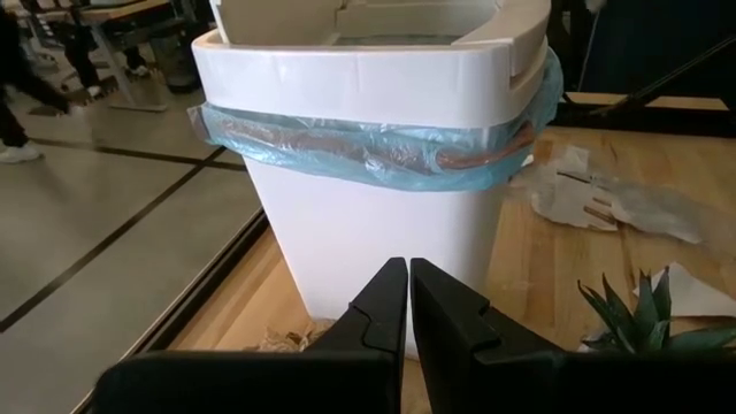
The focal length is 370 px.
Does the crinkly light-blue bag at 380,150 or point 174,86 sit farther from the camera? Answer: point 174,86
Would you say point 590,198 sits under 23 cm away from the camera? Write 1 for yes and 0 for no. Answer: 0
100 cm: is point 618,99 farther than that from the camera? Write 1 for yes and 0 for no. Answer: 0
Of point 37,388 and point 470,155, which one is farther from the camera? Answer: point 37,388
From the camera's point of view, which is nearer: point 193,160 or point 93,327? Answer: point 93,327
